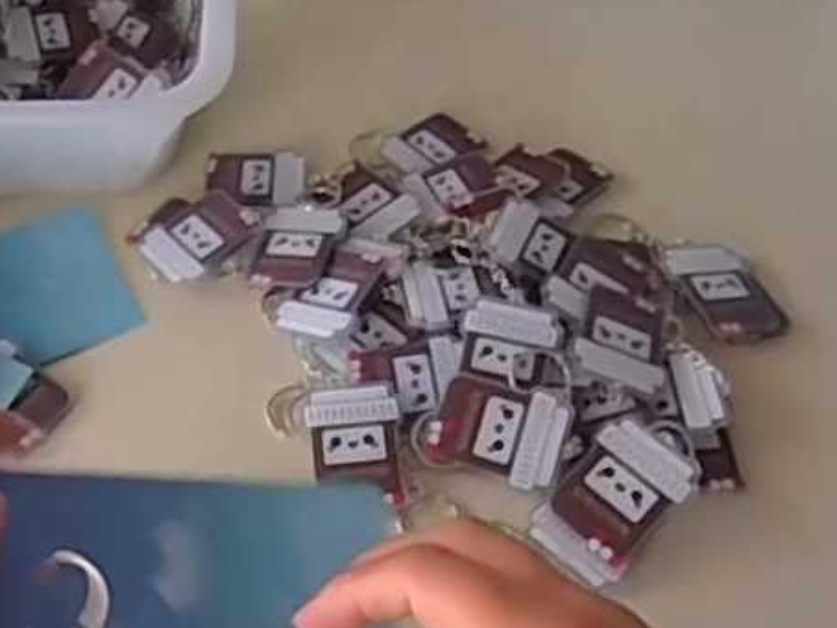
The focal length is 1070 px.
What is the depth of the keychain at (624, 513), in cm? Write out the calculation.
Edge pixels: (666, 438), (558, 564)
Physical size ≈ 6.4 cm
Size in the image = √((666 − 558)² + (564 − 438)²) = 166 px
Distance = focal length × physical size / size in the image = 1070 × 6.4 / 166 = 41.3 cm
